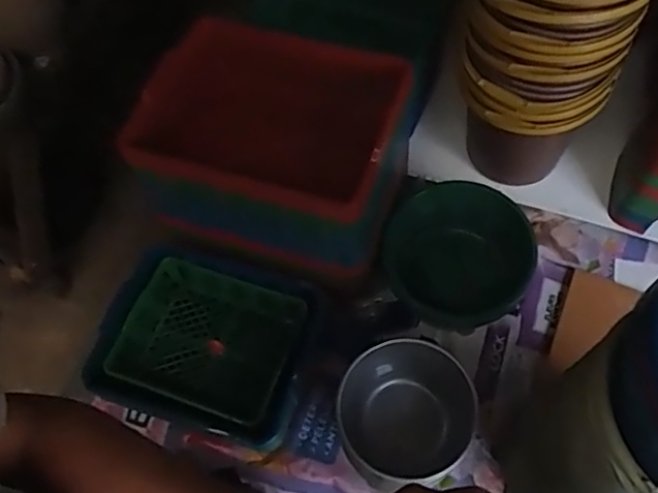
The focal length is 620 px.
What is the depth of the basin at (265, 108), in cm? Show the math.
Opposite edges: (146, 84), (389, 143)
Real size ~ 38.9 cm
Apparent size = sqrt((389 - 146)**2 + (143 - 84)**2) = 250 px
Distance = focal length * real size / apparent size = 620 * 38.9 / 250 = 96.5 cm
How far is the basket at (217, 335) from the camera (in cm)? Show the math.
Opposite edges: (100, 328), (297, 391)
Real size ~ 34.8 cm
Apparent size = sqrt((297 - 100)**2 + (391 - 328)**2) = 207 px
Distance = focal length * real size / apparent size = 620 * 34.8 / 207 = 104.2 cm
